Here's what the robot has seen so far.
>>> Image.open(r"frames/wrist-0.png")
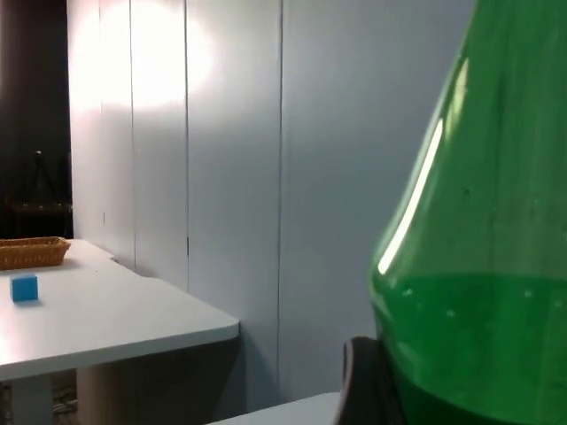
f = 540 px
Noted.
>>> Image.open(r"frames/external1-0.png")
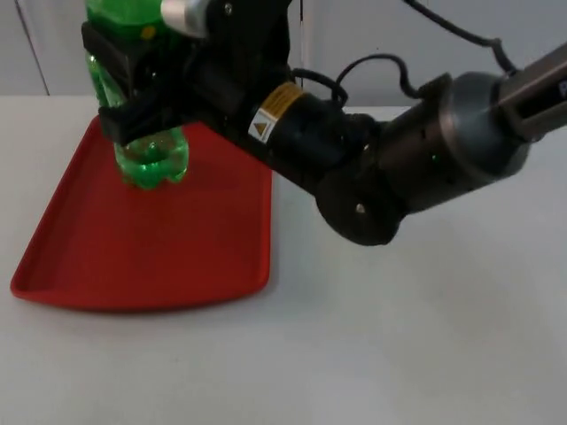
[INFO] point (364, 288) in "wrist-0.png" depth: 72.2 centimeters.
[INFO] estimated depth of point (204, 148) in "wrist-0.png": 113.3 centimeters.
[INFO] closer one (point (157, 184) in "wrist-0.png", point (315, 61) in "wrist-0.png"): Point (315, 61) in "wrist-0.png".
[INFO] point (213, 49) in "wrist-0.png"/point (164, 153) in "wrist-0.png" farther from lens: Point (164, 153) in "wrist-0.png".
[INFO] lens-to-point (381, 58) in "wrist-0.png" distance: 69.0 centimeters.
